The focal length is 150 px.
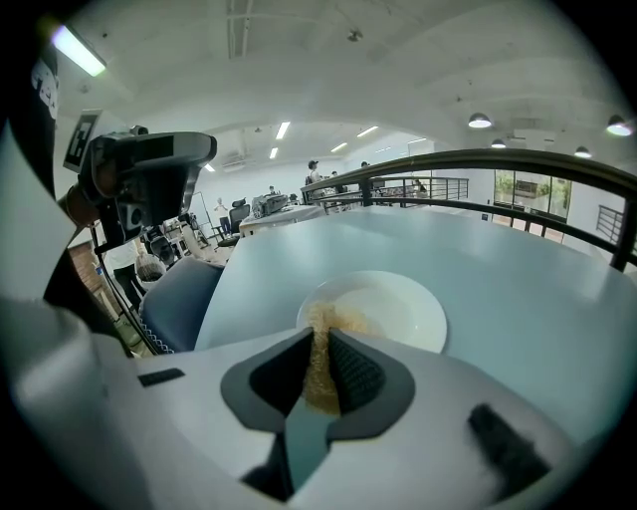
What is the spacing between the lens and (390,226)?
0.466m

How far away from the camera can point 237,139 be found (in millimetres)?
4043

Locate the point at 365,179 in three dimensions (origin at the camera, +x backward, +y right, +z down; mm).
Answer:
(-1037, 353, -560)

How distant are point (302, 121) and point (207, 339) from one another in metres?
3.034

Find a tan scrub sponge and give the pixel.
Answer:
(320, 365)

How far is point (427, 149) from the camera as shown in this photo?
11.839ft

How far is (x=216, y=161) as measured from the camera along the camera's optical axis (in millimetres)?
4829

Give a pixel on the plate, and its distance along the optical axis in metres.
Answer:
(394,309), 0.162 metres

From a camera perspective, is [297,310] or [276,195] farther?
[276,195]

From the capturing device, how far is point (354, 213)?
74.9 centimetres

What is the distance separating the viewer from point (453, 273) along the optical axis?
199 millimetres

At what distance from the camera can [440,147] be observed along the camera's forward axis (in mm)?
3396

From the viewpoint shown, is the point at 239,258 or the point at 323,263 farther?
the point at 239,258

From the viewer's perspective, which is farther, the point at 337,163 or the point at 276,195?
the point at 337,163

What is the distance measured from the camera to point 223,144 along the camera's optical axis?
4.020 metres

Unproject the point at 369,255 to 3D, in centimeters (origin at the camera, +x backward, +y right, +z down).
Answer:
(-31.1, 10.8, 0.2)

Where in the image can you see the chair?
(176, 299)

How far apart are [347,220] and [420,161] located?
1.589ft

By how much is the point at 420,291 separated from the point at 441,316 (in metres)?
0.041

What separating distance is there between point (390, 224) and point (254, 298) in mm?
467
